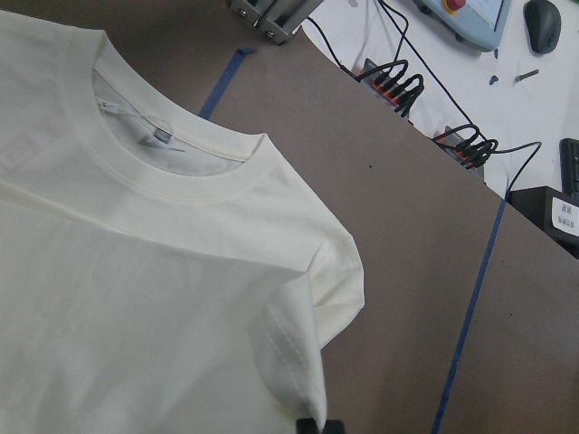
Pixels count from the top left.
<question>Where along the depth axis is the spot at (297,410), counting from the camera?</question>
<answer>Somewhere near 17.7 cm.</answer>
<question>Need the farther of the spot at (413,308) and the spot at (488,84) from the camera.</question>
<answer>The spot at (488,84) is the more distant one.</answer>
<question>Say the depth of the spot at (263,123).</question>
<answer>The camera is 41.6 cm from the spot at (263,123).</answer>
